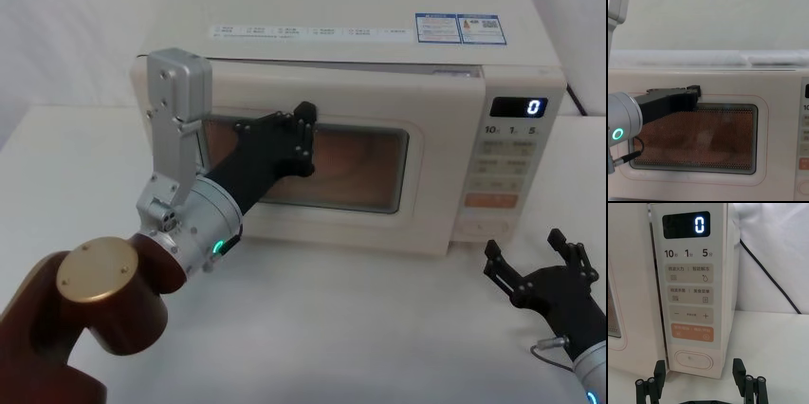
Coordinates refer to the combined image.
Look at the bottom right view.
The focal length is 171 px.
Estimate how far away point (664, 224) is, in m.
0.186
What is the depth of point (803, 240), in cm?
39.2
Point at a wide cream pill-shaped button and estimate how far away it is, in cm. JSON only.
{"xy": [693, 359], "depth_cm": 24.8}
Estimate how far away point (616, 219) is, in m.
0.195
